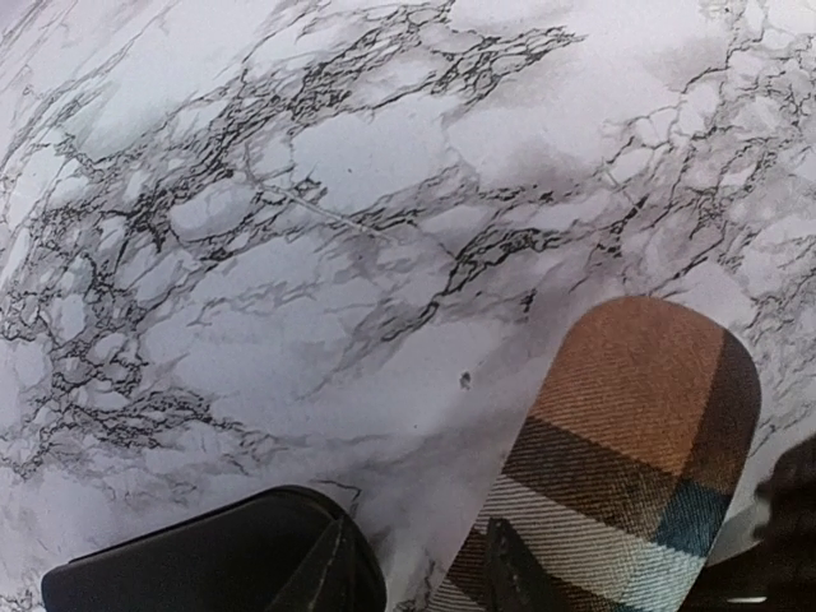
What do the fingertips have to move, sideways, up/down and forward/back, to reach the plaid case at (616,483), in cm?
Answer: right: 4.5, then up: 1.6, then forward: 0.1
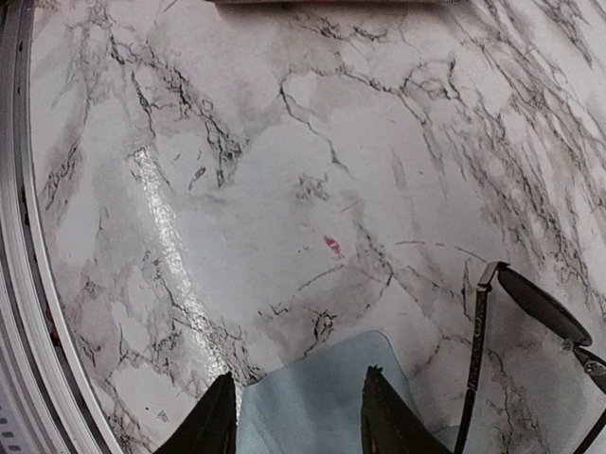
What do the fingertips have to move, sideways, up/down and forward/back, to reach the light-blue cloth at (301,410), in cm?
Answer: right: 0.2, then down: 4.9, then forward: 2.2
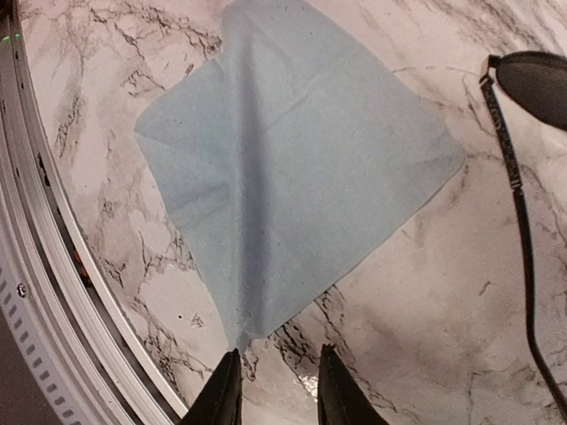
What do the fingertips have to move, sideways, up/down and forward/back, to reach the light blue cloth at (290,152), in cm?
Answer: right: 0.5, then up: 5.3, then forward: 6.4
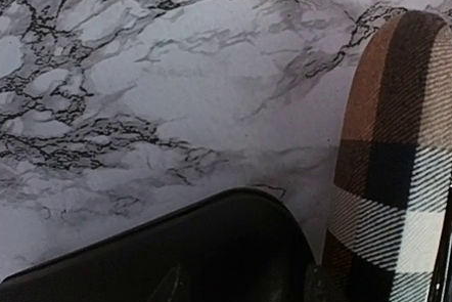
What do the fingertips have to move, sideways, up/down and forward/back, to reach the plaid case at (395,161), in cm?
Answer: right: 3.8, then up: 3.9, then forward: 0.6
